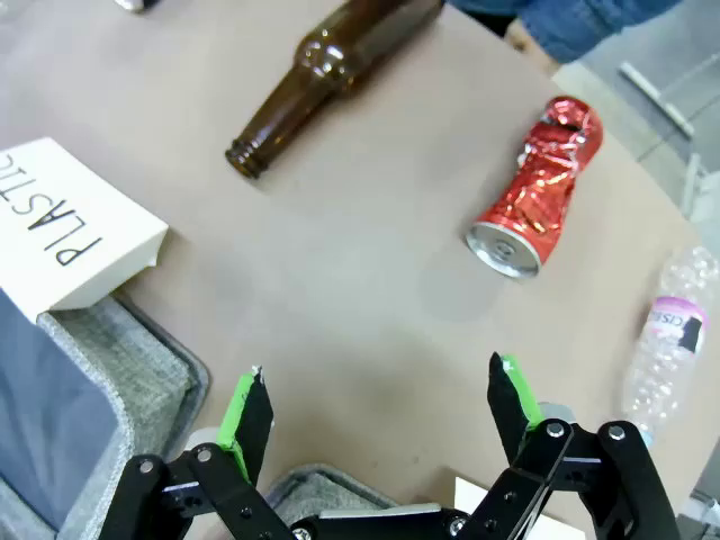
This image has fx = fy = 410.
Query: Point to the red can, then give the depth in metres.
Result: (x=537, y=186), 0.23 m
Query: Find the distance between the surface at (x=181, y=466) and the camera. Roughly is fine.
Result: approximately 0.09 m
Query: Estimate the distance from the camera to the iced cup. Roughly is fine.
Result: iced cup not visible
